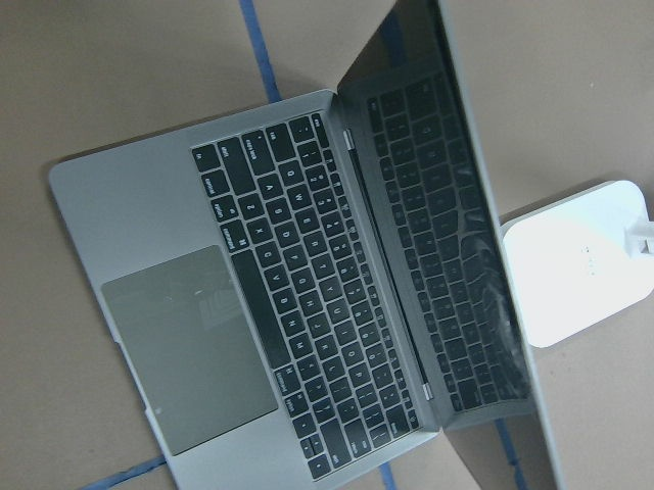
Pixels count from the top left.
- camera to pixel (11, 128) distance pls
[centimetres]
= 31
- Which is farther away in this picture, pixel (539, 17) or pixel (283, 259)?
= pixel (539, 17)
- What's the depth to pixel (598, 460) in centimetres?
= 48
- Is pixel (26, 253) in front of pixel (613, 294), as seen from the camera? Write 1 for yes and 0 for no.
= 1
